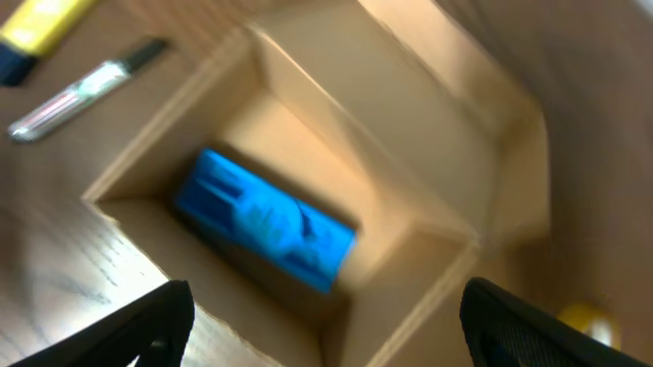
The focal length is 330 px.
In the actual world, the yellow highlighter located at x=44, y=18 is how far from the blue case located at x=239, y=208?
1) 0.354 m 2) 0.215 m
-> 2
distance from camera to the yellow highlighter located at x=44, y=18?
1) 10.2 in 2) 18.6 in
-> 1
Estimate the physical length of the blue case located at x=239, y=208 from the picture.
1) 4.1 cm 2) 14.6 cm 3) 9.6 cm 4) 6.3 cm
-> 2
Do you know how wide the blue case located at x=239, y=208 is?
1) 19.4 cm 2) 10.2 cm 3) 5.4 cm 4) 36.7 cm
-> 3
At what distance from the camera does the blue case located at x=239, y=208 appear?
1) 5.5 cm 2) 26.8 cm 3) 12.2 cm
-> 2
